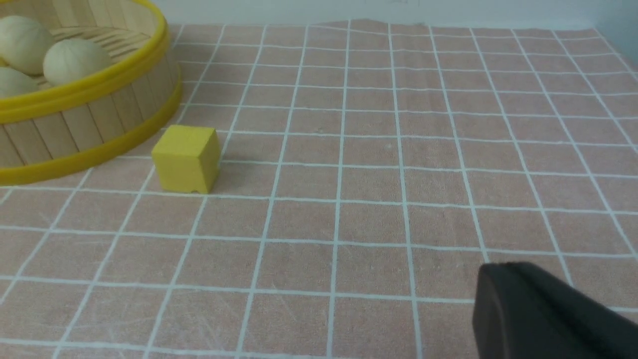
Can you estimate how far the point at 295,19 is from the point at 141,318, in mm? 429 mm
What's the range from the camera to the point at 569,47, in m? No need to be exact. 0.51 m
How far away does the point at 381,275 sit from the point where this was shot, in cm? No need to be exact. 28 cm
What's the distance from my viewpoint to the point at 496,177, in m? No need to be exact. 0.35 m
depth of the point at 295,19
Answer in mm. 573 mm
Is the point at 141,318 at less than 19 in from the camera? yes
